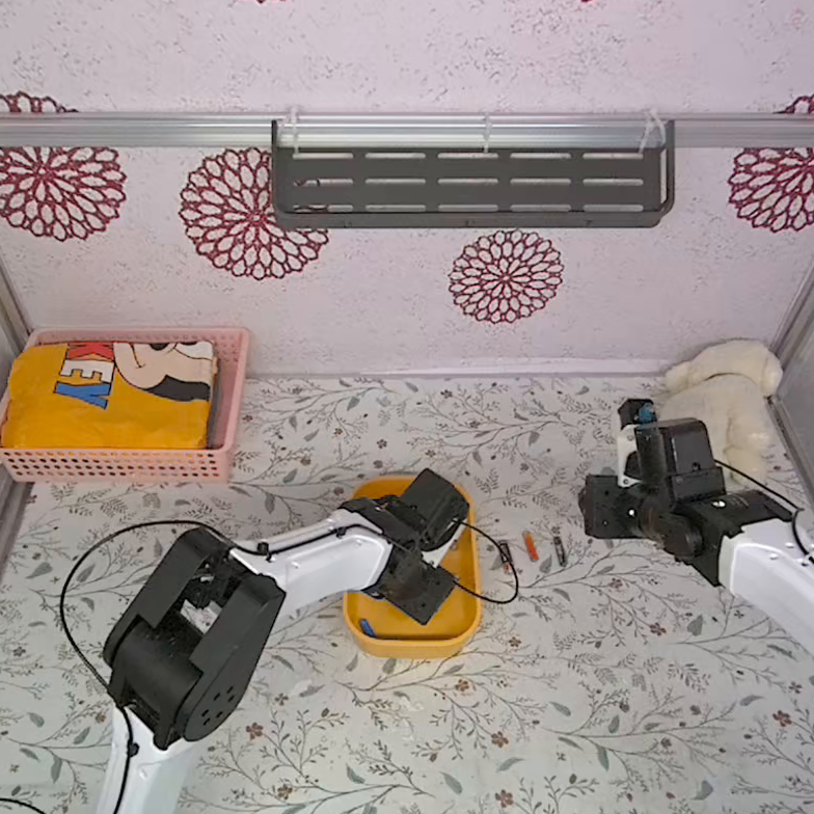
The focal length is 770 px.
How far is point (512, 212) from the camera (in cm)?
96.1
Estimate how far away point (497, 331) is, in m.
1.230
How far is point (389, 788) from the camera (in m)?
0.844
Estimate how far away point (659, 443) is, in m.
0.708
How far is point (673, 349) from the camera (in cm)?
125.2
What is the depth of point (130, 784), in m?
0.585
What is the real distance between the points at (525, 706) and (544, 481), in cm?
33.9
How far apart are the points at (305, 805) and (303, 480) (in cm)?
44.6
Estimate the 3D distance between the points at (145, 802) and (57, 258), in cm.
80.7
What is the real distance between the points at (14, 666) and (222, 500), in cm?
33.3
